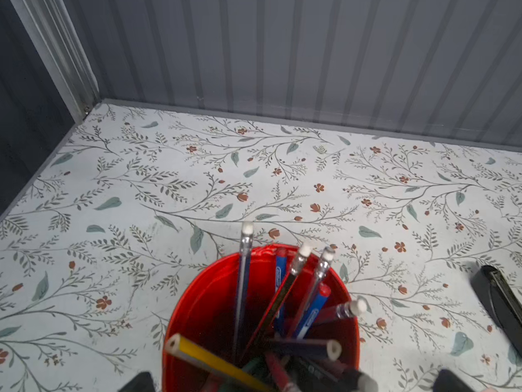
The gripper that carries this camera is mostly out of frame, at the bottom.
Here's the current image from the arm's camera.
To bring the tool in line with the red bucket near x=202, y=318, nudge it left.
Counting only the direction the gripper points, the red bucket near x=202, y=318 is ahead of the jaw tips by 7.4 cm.
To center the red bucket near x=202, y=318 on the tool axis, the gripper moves 5.6 cm left and 4.1 cm down.
